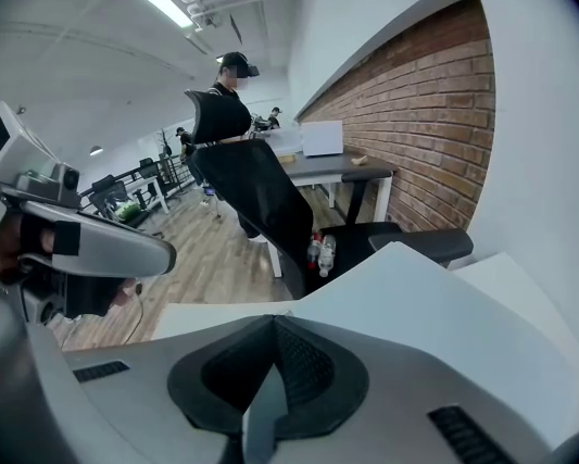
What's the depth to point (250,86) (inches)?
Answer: approx. 145.4 inches
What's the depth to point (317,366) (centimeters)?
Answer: approx. 6.5 centimeters
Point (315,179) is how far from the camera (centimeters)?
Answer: approx. 82.4 centimeters
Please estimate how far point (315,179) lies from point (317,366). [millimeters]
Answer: approx. 838 millimeters
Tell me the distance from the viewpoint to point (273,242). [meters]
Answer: approx. 0.474 meters
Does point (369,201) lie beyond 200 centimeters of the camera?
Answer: no
